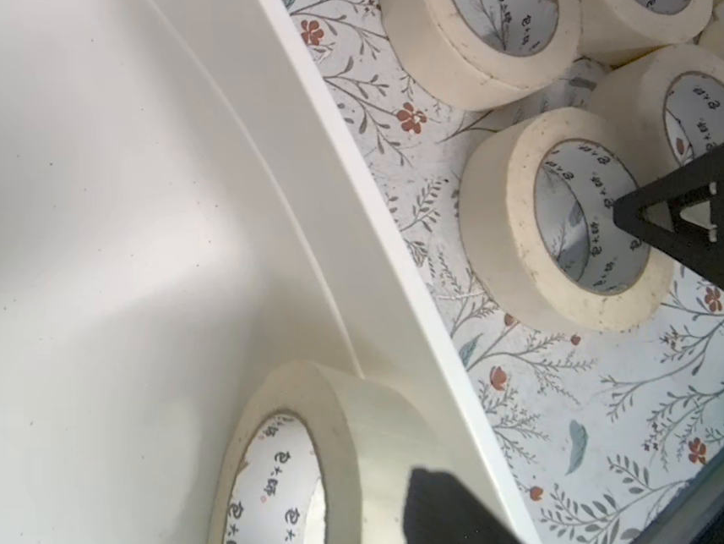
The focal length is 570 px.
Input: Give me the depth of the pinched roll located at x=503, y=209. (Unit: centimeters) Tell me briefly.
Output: It's 34 cm away.
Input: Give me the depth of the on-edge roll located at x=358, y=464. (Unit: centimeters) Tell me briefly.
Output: It's 18 cm away.
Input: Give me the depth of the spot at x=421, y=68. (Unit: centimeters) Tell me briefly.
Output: It's 34 cm away.
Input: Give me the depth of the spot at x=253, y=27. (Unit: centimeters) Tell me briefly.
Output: It's 21 cm away.
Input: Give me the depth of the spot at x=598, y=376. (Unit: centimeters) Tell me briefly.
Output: It's 40 cm away.
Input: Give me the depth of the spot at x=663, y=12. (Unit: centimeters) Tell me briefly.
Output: It's 44 cm away.
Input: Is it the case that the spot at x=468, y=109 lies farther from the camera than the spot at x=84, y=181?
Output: Yep.
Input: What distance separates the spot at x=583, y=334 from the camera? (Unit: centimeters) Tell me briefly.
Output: Close to 39 cm.
